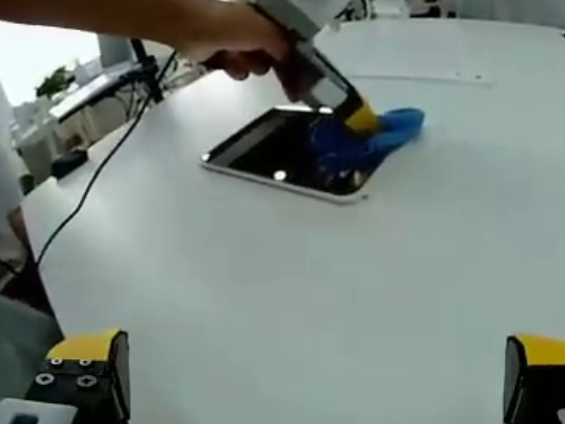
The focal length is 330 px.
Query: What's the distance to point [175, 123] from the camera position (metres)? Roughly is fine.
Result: 0.62 metres
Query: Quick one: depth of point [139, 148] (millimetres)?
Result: 560 millimetres
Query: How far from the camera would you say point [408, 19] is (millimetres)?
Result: 926 millimetres
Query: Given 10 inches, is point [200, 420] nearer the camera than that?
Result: yep
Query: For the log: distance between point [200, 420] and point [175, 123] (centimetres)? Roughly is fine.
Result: 56 centimetres
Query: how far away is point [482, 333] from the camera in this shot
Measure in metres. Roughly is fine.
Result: 0.16 metres
